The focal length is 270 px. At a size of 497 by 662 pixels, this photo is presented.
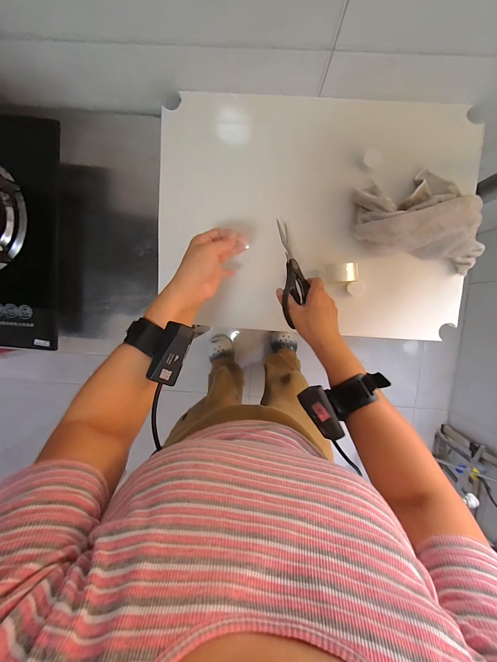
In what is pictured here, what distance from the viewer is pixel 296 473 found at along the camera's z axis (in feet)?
0.805

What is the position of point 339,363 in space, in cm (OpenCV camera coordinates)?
(11.6, 4.2, 34.6)

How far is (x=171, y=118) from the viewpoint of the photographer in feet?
1.576

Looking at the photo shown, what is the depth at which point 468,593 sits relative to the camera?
0.197 metres

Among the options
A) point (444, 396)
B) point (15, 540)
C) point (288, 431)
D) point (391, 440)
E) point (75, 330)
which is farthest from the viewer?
point (444, 396)

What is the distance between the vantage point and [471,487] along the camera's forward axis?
1.113 m

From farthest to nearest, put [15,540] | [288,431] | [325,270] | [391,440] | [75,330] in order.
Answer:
1. [75,330]
2. [325,270]
3. [288,431]
4. [391,440]
5. [15,540]

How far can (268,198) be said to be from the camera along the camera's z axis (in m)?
0.555

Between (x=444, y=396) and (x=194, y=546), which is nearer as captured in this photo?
(x=194, y=546)

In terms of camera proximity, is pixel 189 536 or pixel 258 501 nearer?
pixel 189 536

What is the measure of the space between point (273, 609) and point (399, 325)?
0.539 m

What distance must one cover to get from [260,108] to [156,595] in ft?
2.214

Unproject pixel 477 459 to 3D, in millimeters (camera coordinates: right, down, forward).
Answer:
(859, 482, 1016)

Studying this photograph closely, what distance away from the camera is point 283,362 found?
1079 mm

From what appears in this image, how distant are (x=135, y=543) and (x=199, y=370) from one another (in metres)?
1.018

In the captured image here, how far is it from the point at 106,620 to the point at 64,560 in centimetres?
5.4

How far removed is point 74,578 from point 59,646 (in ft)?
0.101

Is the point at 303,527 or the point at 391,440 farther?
the point at 391,440

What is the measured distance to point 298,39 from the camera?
41.2 centimetres

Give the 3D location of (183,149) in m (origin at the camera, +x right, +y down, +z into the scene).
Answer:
(-0.121, -0.335, 0.501)

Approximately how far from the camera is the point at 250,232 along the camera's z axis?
1.650 ft

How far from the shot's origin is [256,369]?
130.2 centimetres

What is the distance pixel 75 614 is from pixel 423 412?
154.8cm
